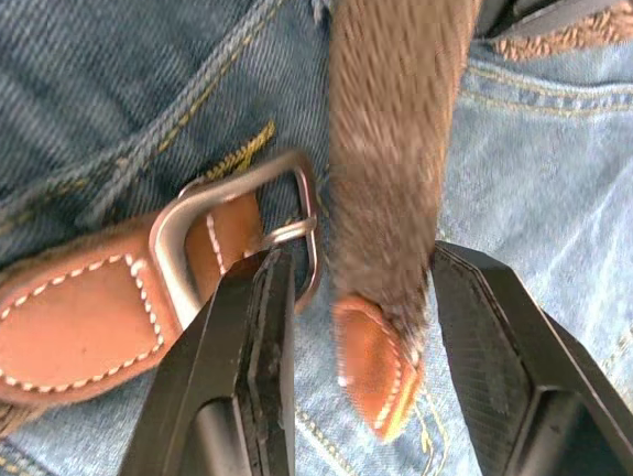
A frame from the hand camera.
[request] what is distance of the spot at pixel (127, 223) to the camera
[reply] Approximately 8.5 centimetres
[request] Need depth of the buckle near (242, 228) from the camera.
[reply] Approximately 9.6 centimetres
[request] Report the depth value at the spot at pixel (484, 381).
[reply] Approximately 7.1 centimetres
